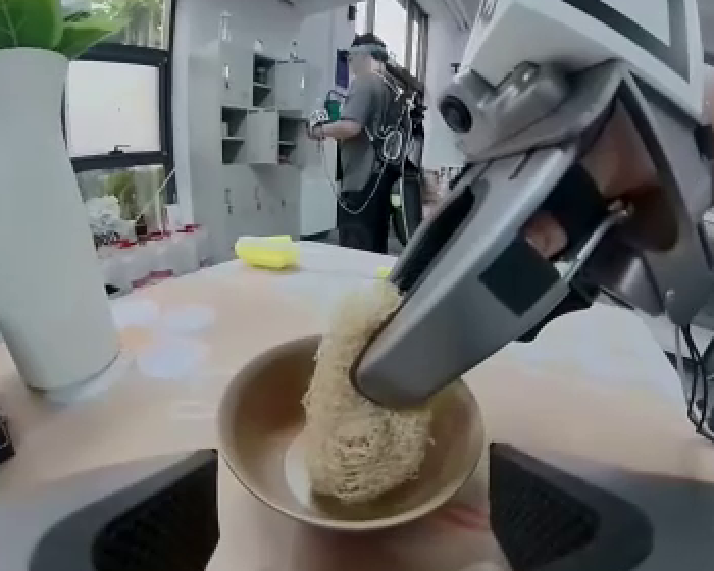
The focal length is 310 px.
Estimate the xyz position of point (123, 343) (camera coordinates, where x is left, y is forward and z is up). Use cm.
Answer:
(20.8, 23.2, -5.0)

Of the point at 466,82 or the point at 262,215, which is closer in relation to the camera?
the point at 466,82

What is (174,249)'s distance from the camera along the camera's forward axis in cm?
215.5

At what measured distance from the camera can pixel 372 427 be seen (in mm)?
122

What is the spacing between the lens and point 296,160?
2806mm

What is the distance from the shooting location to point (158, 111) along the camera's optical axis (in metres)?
2.163

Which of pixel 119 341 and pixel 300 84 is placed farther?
pixel 300 84

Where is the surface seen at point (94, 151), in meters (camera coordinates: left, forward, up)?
(1.983, 1.817, 1.040)

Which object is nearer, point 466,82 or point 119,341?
point 466,82

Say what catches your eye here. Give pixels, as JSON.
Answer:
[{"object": "bowl", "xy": [258, 443]}]

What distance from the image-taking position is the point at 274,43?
262.5cm

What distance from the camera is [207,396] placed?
0.188 m

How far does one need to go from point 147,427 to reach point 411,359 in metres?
0.166

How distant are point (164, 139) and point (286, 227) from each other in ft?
4.449

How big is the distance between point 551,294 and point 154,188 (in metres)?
3.012

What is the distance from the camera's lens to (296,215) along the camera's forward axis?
2.957 metres

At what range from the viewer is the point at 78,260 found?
0.184 m

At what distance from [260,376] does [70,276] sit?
16.6 centimetres
